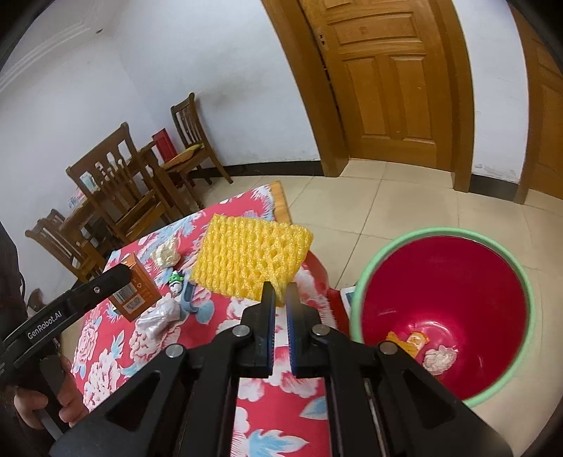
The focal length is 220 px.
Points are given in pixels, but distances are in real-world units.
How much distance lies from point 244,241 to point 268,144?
156.1cm

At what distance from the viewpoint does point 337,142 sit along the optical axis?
1.352 m

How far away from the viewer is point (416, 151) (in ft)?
3.765

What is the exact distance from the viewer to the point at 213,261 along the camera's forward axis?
0.430 feet

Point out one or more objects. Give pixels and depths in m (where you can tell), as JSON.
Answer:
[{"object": "white paper wad", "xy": [438, 359], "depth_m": 0.266}, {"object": "yellow foam net", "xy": [252, 258]}, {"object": "clear crumpled wrapper", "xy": [158, 316]}, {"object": "orange wrapper", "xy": [410, 343], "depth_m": 0.333}]

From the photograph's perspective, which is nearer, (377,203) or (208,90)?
(377,203)

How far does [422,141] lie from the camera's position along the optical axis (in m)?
1.069

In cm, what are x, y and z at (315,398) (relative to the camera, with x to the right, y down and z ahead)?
(3.2, 15.0, 15.2)

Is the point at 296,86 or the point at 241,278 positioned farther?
the point at 296,86

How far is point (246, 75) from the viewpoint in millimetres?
1153

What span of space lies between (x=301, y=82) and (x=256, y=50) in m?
0.376

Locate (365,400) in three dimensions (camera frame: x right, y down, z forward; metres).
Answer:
(0.023, 0.045, 0.041)

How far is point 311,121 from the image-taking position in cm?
120.2

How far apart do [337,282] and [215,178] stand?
180.2 centimetres

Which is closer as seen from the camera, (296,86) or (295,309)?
(295,309)

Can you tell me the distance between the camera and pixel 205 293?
29.6 centimetres

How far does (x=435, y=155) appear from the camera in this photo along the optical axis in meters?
1.069

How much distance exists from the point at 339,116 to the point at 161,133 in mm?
1781
